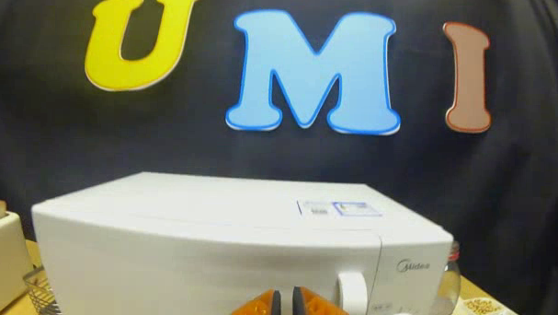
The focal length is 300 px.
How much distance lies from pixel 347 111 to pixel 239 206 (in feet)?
1.186

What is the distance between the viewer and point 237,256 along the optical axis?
0.218 meters

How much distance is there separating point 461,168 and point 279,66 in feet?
1.557

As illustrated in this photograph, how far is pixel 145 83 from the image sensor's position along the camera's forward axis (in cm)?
59.2

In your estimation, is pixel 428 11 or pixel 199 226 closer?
pixel 199 226

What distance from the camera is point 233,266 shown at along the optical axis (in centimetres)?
21.9

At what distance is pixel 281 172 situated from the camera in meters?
0.588

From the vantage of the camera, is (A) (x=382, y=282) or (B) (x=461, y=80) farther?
(B) (x=461, y=80)

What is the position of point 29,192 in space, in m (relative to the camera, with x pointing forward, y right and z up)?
(0.597, -0.668, -0.096)

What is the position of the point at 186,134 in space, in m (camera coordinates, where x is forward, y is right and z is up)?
(0.596, -0.190, 0.054)

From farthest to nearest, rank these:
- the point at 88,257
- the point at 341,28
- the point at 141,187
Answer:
the point at 341,28
the point at 141,187
the point at 88,257

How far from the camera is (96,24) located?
59.3cm

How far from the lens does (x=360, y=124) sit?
57.7 centimetres

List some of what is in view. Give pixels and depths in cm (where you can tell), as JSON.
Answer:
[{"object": "clear bottle", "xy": [442, 303]}, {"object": "wire basket", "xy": [47, 299]}, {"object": "white microwave", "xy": [203, 270], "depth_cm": 22.0}]

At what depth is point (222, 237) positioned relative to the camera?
0.220m

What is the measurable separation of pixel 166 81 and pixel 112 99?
13.9cm

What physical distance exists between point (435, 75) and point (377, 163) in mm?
264

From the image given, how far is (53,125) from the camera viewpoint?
59.4cm
